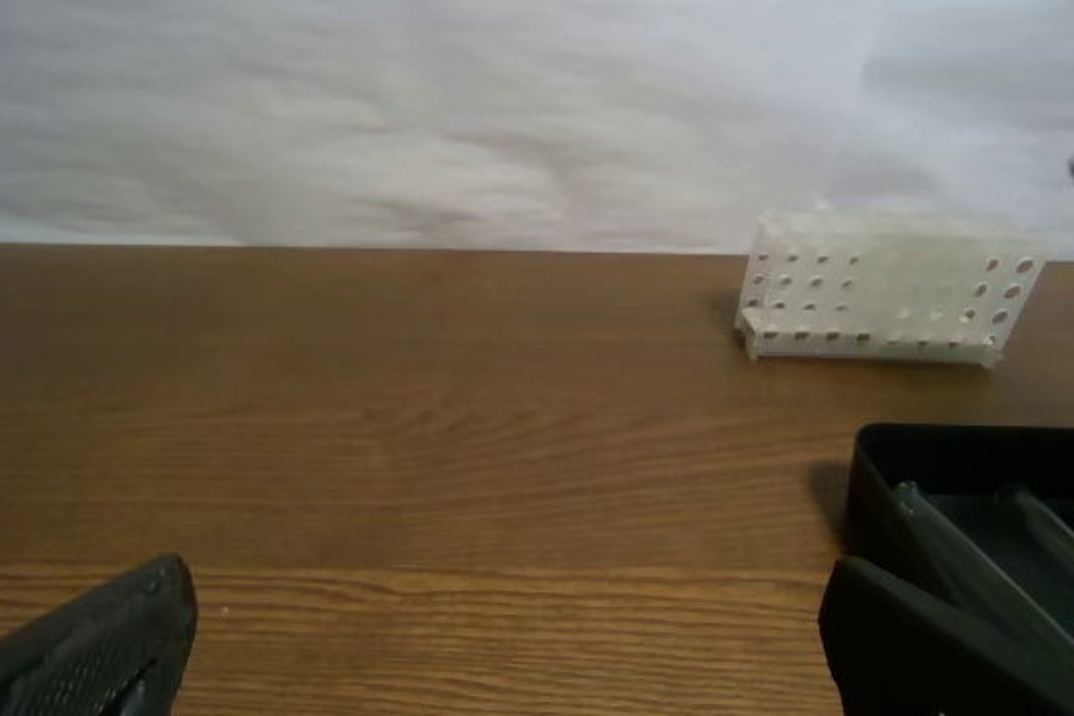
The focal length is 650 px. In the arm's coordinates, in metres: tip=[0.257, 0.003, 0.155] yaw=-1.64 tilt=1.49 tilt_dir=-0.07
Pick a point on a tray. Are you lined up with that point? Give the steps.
Tray: pixel (995, 522)
Going straight down, the gripper lands: below the image
Error right in the image ~ 0.243 m
Error up in the image ~ 0.190 m
Image right, in the arm's axes = (cos(yaw), sin(yaw)) = (cos(-1.64), sin(-1.64)) = (-0.069, -0.998)
Image up, in the arm's axes = (-sin(yaw), cos(yaw)) = (0.998, -0.069)
Move = error right * image right + error up * image up = 0.243 * (-0.069, -0.998) + 0.190 * (0.998, -0.069) = (0.173, -0.256) m
Target = tip + move = (0.257, 0.003) + (0.173, -0.256) = (0.430, -0.253) m
Distance to move = sqrt(0.173**2 + (-0.256)**2) = 0.309 m
Lined up (within 0.02 m)? 0.309 >= 0.02, so no
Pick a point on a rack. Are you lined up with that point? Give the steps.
Rack: pixel (886, 293)
Going straight down, the gripper lands: below the image
Error right in the image ~ 0.244 m
Error up in the image ~ 0.358 m
Image right, in the arm's axes = (cos(yaw), sin(yaw)) = (cos(-1.64), sin(-1.64)) = (-0.069, -0.998)
Image up, in the arm's axes = (-sin(yaw), cos(yaw)) = (0.998, -0.069)
Move = error right * image right + error up * image up = 0.244 * (-0.069, -0.998) + 0.358 * (0.998, -0.069) = (0.340, -0.268) m
Target = tip + move = (0.257, 0.003) + (0.340, -0.268) = (0.597, -0.265) m
Distance to move = sqrt(0.340**2 + (-0.268)**2) = 0.433 m
Lined up (within 0.02 m)? 0.433 >= 0.02, so no
